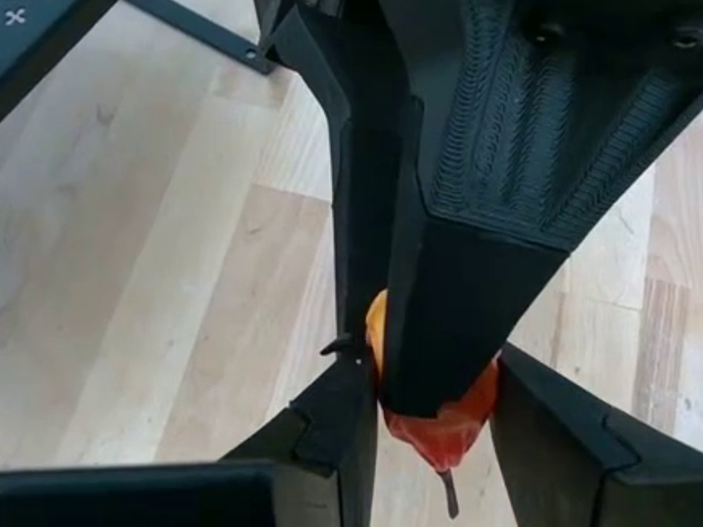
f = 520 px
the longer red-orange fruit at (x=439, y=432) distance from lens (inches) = 3.4
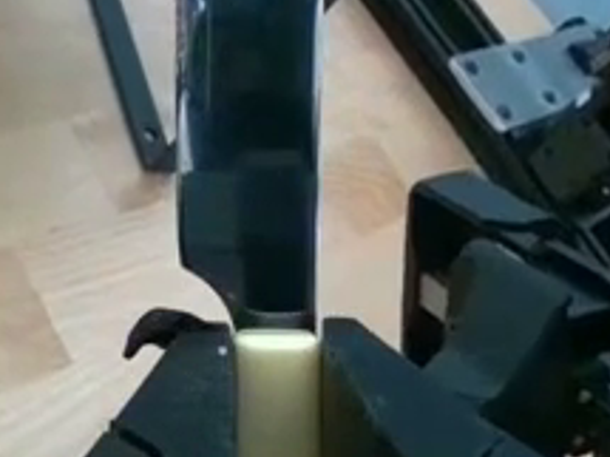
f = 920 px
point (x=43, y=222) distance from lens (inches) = 13.2
